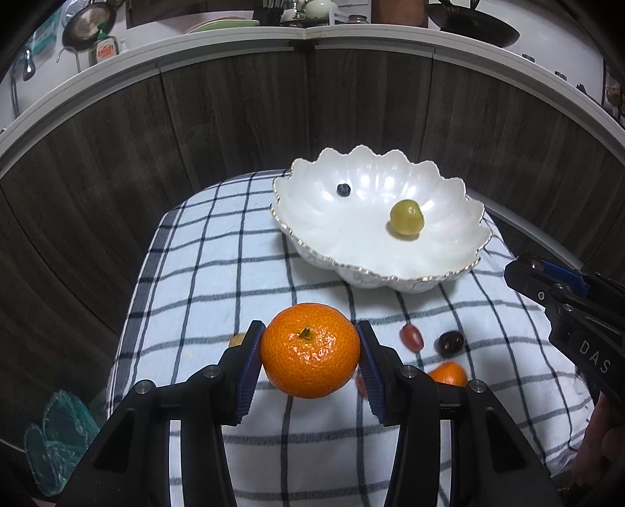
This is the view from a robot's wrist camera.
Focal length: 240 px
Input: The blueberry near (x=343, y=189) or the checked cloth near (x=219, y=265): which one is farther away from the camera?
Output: blueberry
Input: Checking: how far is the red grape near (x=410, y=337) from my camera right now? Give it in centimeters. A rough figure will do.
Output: 21
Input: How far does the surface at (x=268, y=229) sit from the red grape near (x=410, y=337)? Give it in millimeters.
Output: 237
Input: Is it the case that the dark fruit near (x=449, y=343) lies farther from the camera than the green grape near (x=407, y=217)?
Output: No.
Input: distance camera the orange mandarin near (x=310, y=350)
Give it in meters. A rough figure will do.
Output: 0.09
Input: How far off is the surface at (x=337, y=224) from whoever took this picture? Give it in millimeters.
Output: 334
